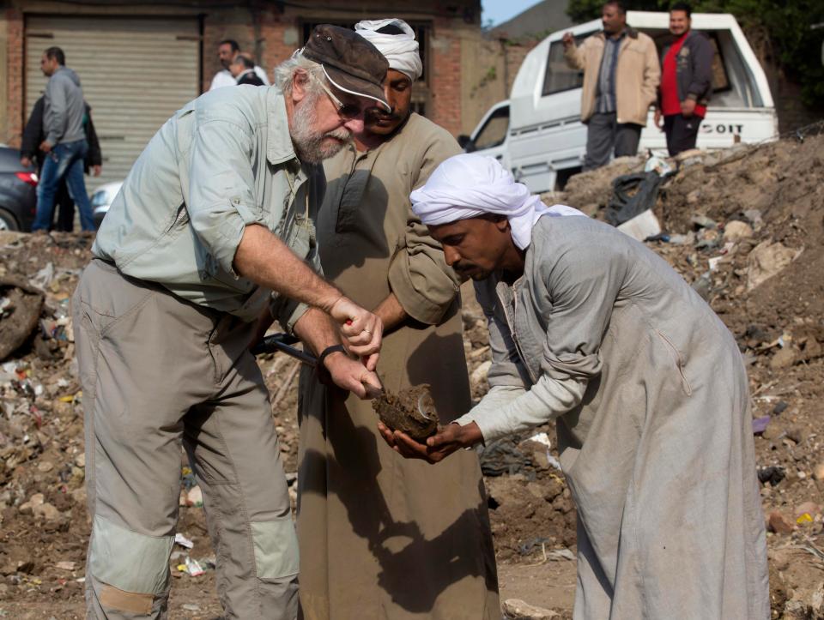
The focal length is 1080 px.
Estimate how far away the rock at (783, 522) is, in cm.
593.8
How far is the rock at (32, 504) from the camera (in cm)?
719.9
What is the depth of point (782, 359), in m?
7.566
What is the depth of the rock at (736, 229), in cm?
920.3
